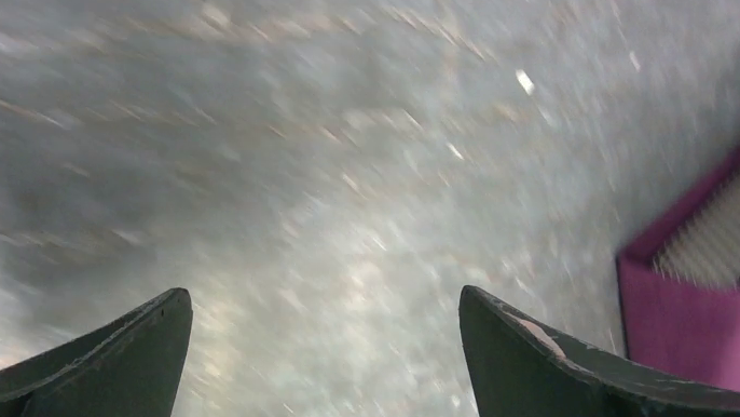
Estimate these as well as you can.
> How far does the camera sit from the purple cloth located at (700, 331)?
approximately 28.5 centimetres
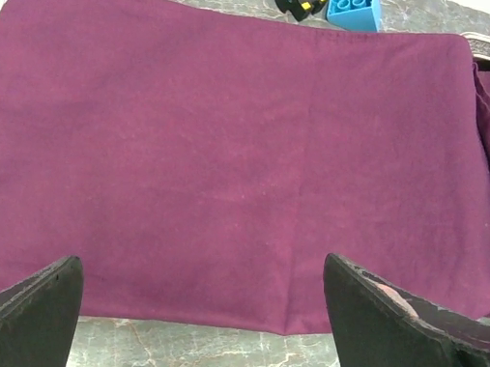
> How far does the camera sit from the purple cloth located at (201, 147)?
approximately 38.0 centimetres
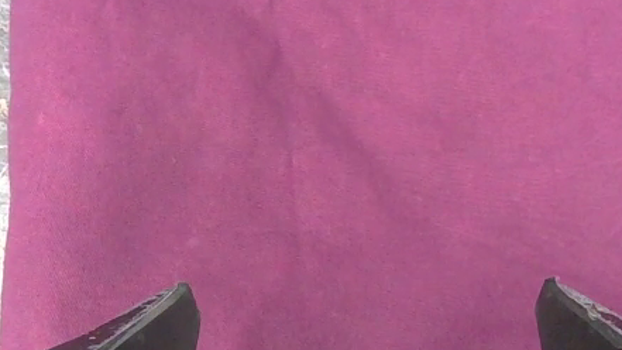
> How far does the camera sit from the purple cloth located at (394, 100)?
approximately 25.6 centimetres
